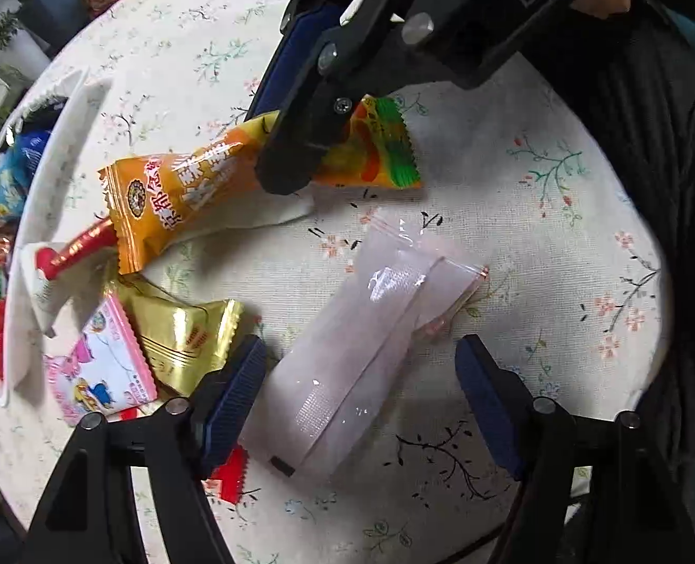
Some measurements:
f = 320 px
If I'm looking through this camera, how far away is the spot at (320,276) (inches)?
4.7 inches

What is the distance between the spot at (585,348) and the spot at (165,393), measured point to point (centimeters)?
17.2 centimeters

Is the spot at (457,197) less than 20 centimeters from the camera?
yep

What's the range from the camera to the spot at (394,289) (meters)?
0.115 meters

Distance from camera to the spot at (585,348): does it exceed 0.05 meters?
yep

